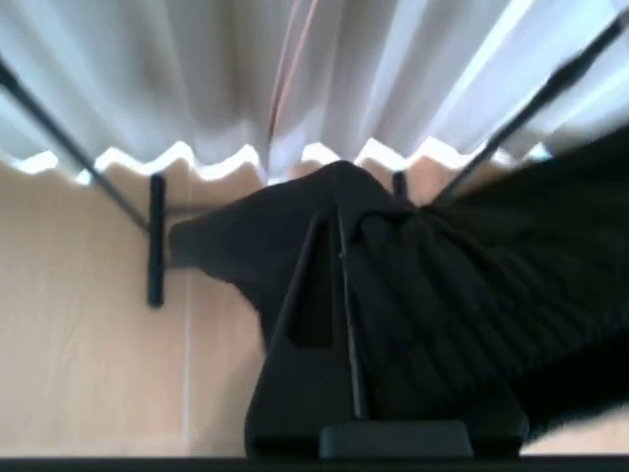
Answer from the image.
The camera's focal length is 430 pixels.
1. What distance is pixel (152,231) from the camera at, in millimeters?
~1254 millimeters
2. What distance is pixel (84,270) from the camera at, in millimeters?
~1240 millimeters
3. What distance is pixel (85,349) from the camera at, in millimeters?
~1176 millimeters
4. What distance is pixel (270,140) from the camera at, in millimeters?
~1087 millimeters
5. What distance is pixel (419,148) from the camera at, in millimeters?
~1319 millimeters
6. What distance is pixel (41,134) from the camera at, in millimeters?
~1120 millimeters
